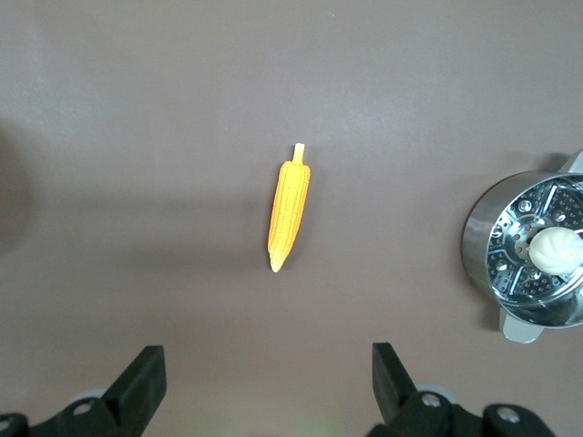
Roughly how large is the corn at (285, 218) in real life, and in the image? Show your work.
Real span ≈ 20.8 cm
Edge pixels: (275, 271), (301, 144)
Span in the image = sqrt((301 - 275)^2 + (271 - 144)^2) = 130 px
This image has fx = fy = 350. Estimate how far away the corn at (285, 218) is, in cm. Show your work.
Depth = focal length * real span / span in the image = 350 * 20.8 / 130 = 56.0 cm
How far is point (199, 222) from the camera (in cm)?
58.8
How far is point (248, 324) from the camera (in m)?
0.622
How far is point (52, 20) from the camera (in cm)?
52.7
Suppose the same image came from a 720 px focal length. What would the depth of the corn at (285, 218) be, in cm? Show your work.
Depth = focal length * real span / span in the image = 720 * 20.8 / 130 = 115.2 cm
